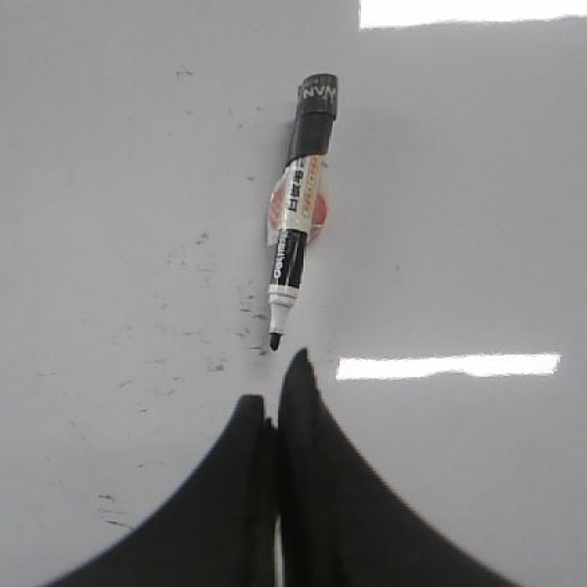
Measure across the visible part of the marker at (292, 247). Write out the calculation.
Physical size: about 14.0 cm
Endpoints: (276, 350), (321, 74)
Size in pixels = sqrt((321 - 276)^2 + (350 - 74)^2) = 280 px
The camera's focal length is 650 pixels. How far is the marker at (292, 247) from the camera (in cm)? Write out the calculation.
Depth = focal length * physical size / size in pixels = 650 * 14.0 / 280 = 32.5 cm
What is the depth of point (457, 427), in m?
0.325
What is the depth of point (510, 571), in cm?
31.1
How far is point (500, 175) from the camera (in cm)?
34.9
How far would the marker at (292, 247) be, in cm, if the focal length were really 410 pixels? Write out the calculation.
Depth = focal length * physical size / size in pixels = 410 * 14.0 / 280 = 20.5 cm
